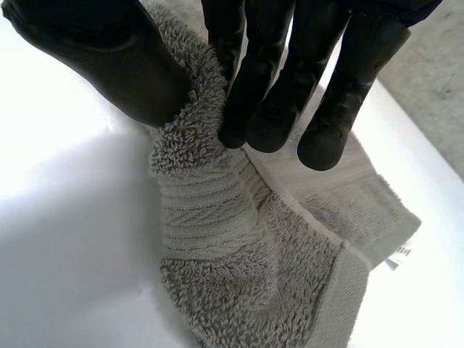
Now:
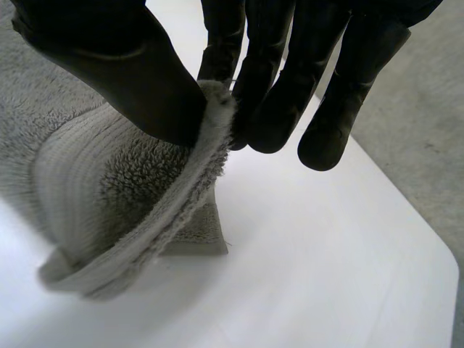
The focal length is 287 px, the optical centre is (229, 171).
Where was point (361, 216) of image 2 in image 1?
out of view
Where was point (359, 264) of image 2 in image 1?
out of view
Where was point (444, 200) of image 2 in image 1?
out of view
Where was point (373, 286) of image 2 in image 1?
out of view
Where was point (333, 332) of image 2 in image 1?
out of view
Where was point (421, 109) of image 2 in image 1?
out of view
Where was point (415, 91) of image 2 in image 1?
out of view
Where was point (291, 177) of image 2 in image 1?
[407, 188]
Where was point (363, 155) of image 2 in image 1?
[454, 174]
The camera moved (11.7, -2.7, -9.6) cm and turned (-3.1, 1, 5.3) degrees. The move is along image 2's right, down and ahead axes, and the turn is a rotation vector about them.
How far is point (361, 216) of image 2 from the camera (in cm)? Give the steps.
Match in image 1: out of view, so can't triangulate
Depth: about 49.6 cm
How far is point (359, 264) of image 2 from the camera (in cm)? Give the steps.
Match in image 1: out of view, so can't triangulate
Depth: about 42.2 cm
